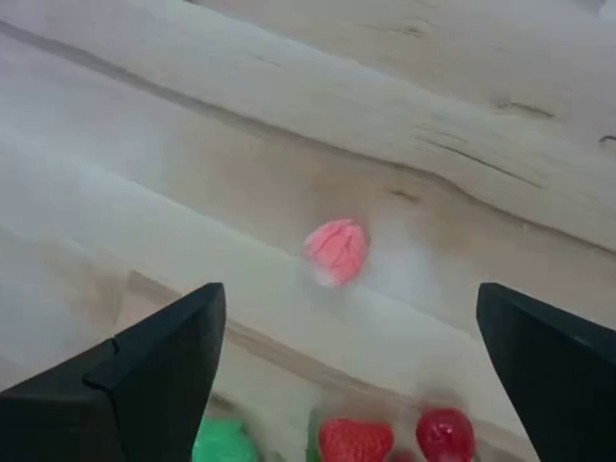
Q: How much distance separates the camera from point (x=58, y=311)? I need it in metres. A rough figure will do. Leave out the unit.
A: 0.24
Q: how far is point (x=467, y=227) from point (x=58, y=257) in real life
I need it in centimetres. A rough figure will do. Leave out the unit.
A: 21
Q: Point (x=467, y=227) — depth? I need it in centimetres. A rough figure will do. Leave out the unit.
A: 17
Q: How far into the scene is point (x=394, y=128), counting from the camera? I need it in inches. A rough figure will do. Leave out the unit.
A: 7
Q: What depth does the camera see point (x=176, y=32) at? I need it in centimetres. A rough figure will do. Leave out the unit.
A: 19
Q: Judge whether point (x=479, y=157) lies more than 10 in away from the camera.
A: No
